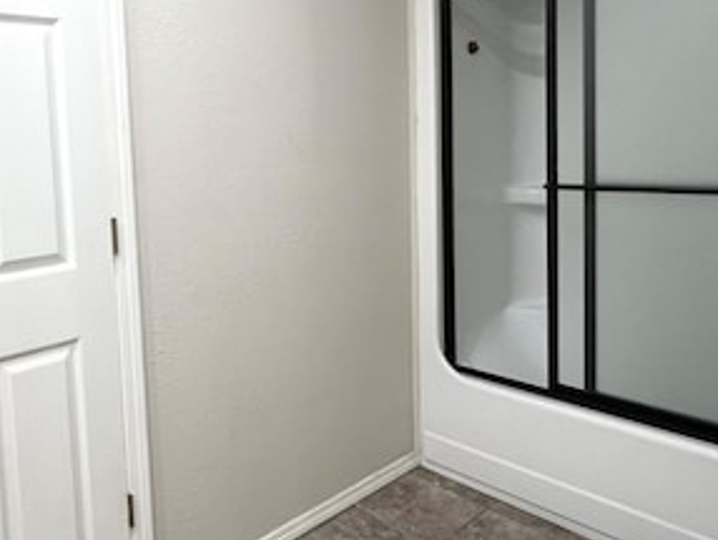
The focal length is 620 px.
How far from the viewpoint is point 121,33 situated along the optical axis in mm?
1424

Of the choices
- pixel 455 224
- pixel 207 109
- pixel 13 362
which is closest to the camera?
pixel 13 362

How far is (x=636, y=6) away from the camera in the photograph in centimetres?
219

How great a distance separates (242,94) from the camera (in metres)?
1.77

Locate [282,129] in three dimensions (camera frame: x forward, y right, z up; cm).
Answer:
(192, -25, 45)

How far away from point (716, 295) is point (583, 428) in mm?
653

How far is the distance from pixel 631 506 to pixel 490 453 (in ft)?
1.49

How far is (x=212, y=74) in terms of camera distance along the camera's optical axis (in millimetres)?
1677

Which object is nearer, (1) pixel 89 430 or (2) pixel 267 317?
(1) pixel 89 430

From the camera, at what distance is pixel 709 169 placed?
2.27 m

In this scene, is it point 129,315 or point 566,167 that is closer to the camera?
point 129,315

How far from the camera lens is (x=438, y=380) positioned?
2.61 meters

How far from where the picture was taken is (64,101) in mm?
1358

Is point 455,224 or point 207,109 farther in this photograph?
point 455,224

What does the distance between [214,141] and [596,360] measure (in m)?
1.52

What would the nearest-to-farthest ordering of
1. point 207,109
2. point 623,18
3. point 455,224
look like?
point 207,109, point 623,18, point 455,224

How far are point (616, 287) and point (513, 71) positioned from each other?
118 centimetres

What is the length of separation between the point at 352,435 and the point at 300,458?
269mm

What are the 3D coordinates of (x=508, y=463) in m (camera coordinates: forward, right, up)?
(2.49, 0.49, -0.66)

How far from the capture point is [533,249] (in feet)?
10.3

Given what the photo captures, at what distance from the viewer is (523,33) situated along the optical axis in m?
2.94

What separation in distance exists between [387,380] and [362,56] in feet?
4.00

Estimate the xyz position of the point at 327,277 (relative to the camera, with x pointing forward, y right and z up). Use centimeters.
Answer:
(218, -13, -1)
